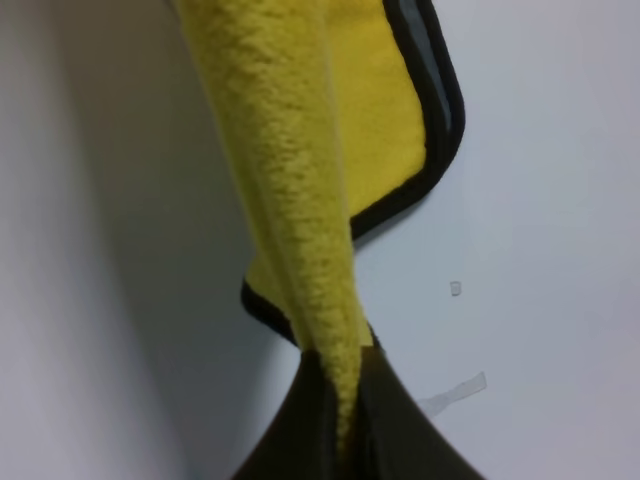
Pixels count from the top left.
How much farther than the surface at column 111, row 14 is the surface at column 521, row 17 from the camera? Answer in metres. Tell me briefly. by 0.084 meters
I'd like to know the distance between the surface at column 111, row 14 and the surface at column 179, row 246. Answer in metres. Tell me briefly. Best guess: 0.097 meters.
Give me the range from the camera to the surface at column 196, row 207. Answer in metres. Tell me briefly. Estimated at 0.255 meters.
